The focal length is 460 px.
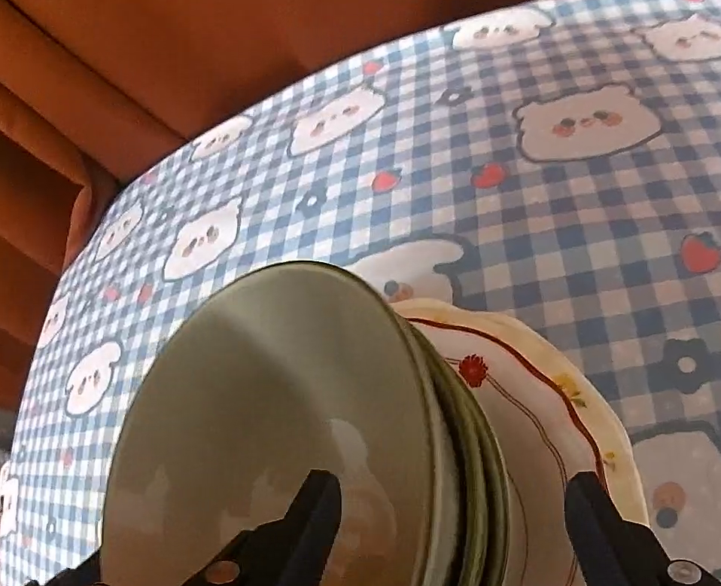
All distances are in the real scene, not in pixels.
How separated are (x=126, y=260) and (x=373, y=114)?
319mm

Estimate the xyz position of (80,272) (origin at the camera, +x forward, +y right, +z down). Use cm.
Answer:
(57.3, -40.1, -4.4)

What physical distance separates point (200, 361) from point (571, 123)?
0.898 ft

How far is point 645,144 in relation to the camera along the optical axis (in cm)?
24.4

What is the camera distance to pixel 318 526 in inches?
3.65

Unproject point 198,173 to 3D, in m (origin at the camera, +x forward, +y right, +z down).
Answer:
(0.507, -0.191, -0.141)

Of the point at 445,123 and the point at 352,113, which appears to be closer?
the point at 445,123

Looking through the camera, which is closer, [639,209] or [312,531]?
[312,531]

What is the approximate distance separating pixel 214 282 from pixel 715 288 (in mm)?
349

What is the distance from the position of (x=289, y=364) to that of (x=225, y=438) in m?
0.037

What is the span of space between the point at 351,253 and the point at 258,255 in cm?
8.9

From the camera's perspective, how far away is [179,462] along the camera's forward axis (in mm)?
144

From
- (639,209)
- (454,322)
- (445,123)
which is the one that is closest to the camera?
(454,322)

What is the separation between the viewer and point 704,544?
12.7cm

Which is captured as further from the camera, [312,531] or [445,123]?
[445,123]

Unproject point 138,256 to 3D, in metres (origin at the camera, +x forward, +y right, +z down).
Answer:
(0.481, -0.252, -0.048)

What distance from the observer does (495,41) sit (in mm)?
382

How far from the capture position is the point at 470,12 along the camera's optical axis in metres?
0.420

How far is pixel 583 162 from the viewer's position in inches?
10.17

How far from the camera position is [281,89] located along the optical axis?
0.520 metres

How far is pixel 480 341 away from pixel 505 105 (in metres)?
0.231

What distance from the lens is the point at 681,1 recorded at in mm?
303

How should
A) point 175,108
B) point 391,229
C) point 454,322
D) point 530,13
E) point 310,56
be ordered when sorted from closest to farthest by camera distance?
point 454,322
point 391,229
point 530,13
point 310,56
point 175,108
